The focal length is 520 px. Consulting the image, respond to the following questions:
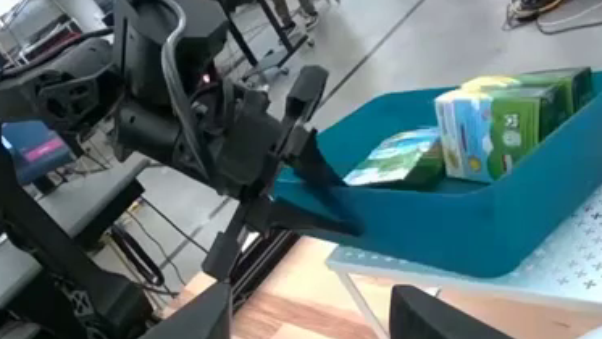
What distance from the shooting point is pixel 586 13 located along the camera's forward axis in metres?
3.200

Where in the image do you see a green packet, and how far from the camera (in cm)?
[401, 160], 50.3 cm

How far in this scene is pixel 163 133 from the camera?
395mm

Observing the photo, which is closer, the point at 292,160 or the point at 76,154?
the point at 292,160

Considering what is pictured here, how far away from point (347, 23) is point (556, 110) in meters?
5.196

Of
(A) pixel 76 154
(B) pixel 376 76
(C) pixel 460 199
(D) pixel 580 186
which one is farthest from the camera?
(B) pixel 376 76

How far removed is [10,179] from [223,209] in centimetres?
281.5

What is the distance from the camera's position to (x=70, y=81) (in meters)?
0.393

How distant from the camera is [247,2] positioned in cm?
549.5

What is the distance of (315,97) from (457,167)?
0.474ft

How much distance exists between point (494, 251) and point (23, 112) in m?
0.400

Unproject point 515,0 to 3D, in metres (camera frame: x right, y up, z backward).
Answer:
(1.428, 1.120, -3.736)

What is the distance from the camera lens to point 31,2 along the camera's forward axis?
4.829m

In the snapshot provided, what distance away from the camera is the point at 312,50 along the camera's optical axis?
5289 millimetres

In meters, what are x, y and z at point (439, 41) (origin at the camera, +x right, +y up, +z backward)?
(0.998, 0.923, -3.996)

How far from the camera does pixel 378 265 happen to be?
454 millimetres

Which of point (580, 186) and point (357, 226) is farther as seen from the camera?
point (357, 226)

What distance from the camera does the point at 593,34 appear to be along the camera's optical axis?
298.0 centimetres
